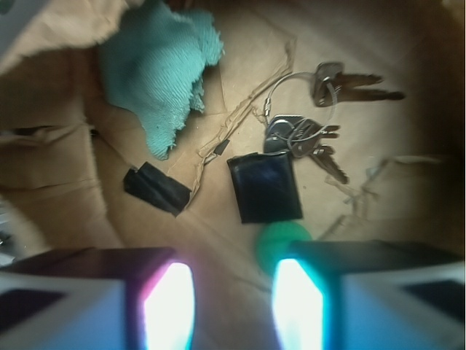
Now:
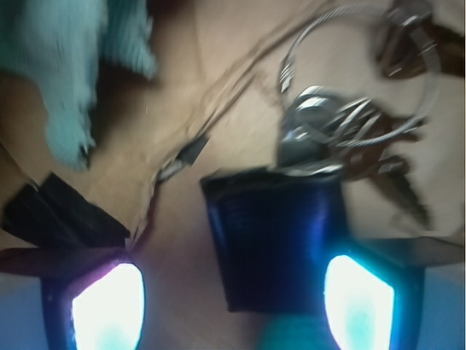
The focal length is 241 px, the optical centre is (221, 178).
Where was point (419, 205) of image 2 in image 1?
[339, 170]
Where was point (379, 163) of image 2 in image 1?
[313, 149]
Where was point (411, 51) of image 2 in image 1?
[331, 91]
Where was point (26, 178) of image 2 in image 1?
[130, 165]
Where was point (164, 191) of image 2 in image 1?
[206, 169]
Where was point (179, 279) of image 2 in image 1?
[216, 214]
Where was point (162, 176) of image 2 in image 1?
[206, 161]
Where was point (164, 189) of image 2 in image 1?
[206, 168]
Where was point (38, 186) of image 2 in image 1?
[138, 169]
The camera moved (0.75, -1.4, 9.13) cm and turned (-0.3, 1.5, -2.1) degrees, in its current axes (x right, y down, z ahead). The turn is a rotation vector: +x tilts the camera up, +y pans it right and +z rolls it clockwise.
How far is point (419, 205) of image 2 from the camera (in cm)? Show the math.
In image 1: (339, 170)
Lens distortion: too large to triangulate
Depth by eye ≈ 8.6 cm
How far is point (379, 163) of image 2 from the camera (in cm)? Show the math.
In image 1: (313, 149)
Lens distortion: too large to triangulate
Depth by eye ≈ 8.6 cm
